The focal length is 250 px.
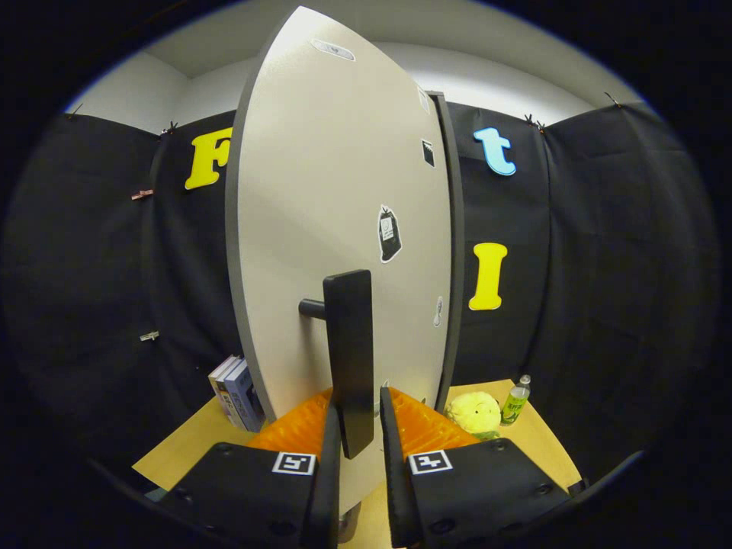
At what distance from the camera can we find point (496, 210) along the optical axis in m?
0.825

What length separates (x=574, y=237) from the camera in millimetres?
716

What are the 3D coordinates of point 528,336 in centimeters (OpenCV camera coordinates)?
(70.9, 30.2, 89.5)

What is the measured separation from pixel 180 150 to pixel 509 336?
5.438ft

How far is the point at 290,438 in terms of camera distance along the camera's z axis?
0.080 meters

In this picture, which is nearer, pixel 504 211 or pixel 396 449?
pixel 396 449

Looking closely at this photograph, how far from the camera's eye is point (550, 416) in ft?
2.347

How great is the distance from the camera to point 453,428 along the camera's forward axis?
0.085 meters

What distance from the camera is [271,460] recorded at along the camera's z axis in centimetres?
5.7

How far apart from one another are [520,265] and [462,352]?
464mm

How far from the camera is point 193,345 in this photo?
79.5 cm

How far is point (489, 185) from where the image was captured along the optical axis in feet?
2.658

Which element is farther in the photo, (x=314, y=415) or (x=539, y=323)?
(x=539, y=323)

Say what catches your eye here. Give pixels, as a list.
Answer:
- short round post (312, 308)

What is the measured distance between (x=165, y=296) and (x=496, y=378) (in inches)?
57.71

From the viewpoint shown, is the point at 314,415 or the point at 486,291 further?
the point at 486,291

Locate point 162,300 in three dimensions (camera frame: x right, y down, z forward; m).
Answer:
(-0.795, 0.107, 0.736)

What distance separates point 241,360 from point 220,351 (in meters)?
0.351
